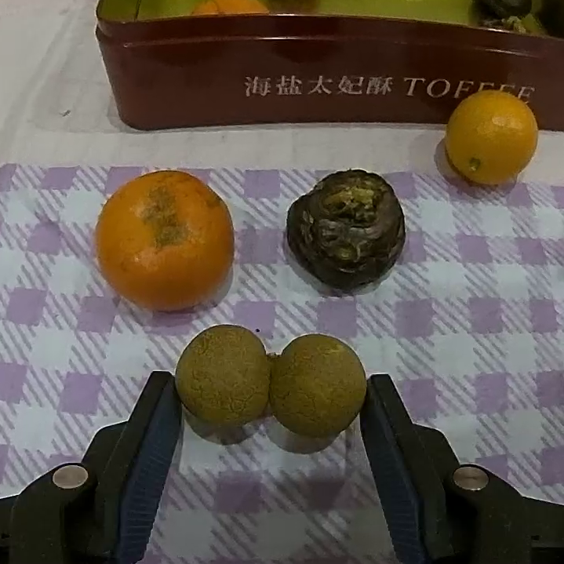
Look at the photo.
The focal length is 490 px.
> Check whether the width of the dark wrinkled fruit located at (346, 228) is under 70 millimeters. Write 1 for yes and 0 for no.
1
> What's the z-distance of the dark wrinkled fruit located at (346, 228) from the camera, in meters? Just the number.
0.141
